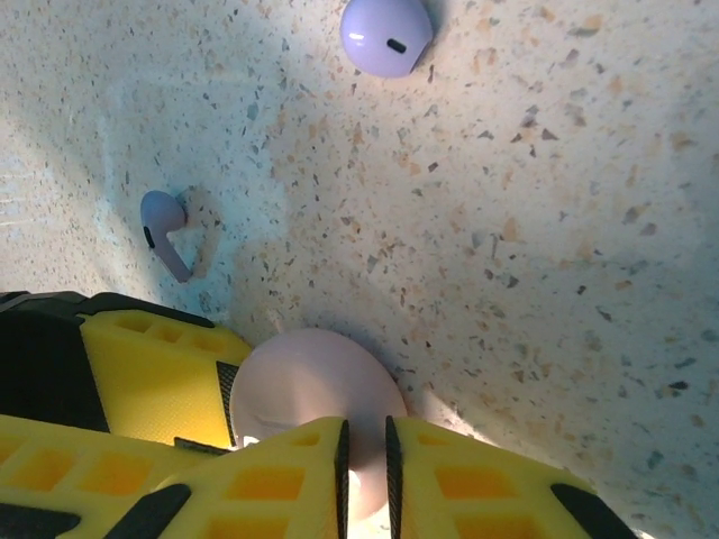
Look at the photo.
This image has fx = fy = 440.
Looking at this image, would you say the small lilac stemmed earbud sits more than 1.7 inches from the gripper's fingertips in a direct line? Yes or no? Yes.
Seen from the camera, does the round lilac plastic case @ (388,33) have to move closer or farther to get over to the small lilac stemmed earbud? Farther.
To get the small lilac stemmed earbud over to the round lilac plastic case @ (388,33), would it have to go right or left in the image? Right.
If you start at the small lilac stemmed earbud and move toward the round lilac plastic case @ (388,33) in the picture, do you go down or up? Up.
